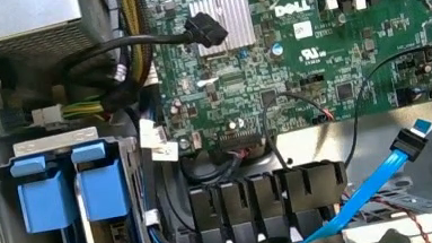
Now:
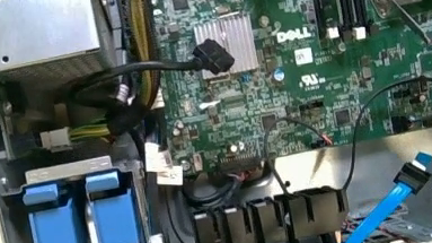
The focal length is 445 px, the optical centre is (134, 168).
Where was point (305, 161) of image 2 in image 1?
[307, 137]
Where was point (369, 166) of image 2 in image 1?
[374, 141]
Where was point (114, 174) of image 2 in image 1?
[100, 145]
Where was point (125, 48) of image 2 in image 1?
[122, 28]
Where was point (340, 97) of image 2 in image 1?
[341, 71]
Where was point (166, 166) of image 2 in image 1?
[160, 142]
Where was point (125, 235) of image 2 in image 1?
[113, 206]
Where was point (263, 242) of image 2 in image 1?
[259, 216]
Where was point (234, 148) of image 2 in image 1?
[233, 125]
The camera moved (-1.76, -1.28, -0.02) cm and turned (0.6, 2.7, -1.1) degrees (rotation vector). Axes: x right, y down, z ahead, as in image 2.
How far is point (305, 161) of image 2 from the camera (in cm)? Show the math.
In image 1: (307, 137)
Lens distortion: small
Corrected for the turn = (307, 137) rotated by (-0.6, -2.7, 1.1) degrees = (284, 145)
Parallax in x = 284 − 305 = -21 px
Pixels from centre = 284 − 134 = 150 px
Depth = (focal length × move right − pixels from centre × move ahead) ÷ parallax = (445 × (-1.76) − 150 × (-0.02)) ÷ (-21) = (-783.2 − (-3)) ÷ (-21) = -780.2 ÷ (-21) = 37.2 cm
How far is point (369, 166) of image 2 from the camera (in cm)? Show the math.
In image 1: (374, 141)
Lens distortion: small
Corrected for the turn = (374, 141) rotated by (-0.6, -2.7, 1.1) degrees = (348, 151)
Parallax in x = 348 − 369 = -21 px
Pixels from centre = 348 − 134 = 214 px
Depth = (focal length × move right − pixels from centre × move ahead) ÷ parallax = (445 × (-1.76) − 214 × (-0.02)) ÷ (-21) = (-783.2 − (-4.28)) ÷ (-21) = -778.92 ÷ (-21) = 37.1 cm
